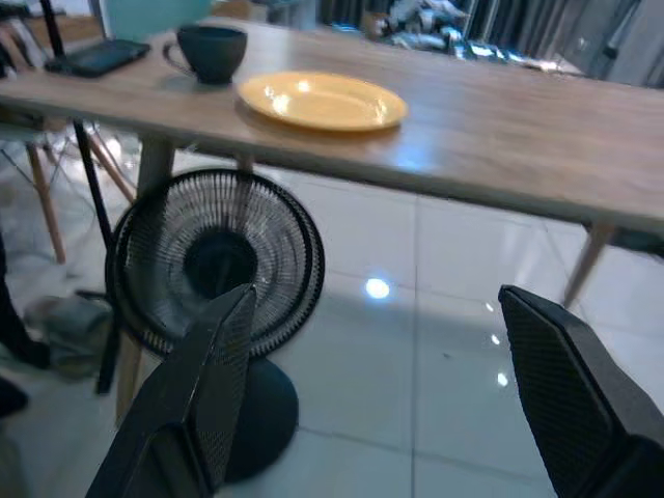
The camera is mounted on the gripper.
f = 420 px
[INFO] shallower of the surface at (109, 263) and the surface at (413, 420): The surface at (109, 263).
[INFO] shallower of the surface at (195, 129) and the surface at (327, 432): The surface at (195, 129).
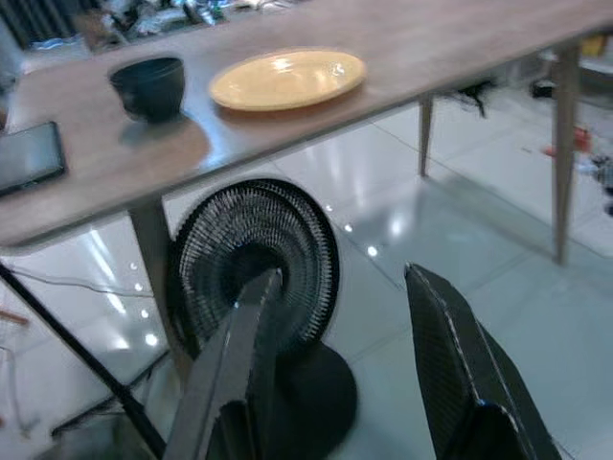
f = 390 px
[INFO] shallower of the surface at (28, 230) and the surface at (416, 284): The surface at (416, 284).
[INFO] shallower of the surface at (302, 321) and the surface at (363, 68): The surface at (363, 68).
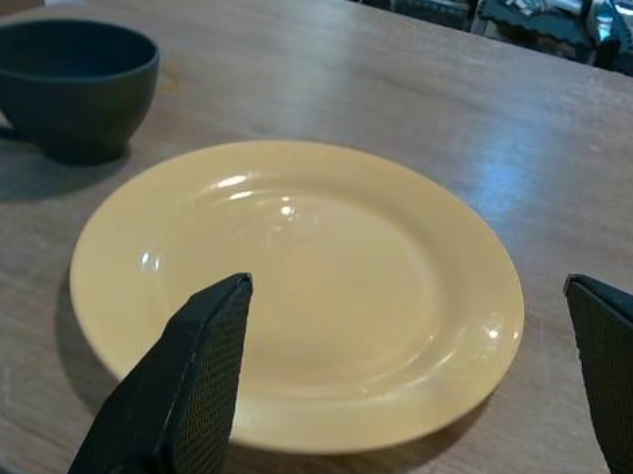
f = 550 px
[INFO] shallower of the surface at (383, 365) and the surface at (351, 171): The surface at (383, 365).
[INFO] shallower of the surface at (129, 44) and the surface at (272, 340): The surface at (272, 340).
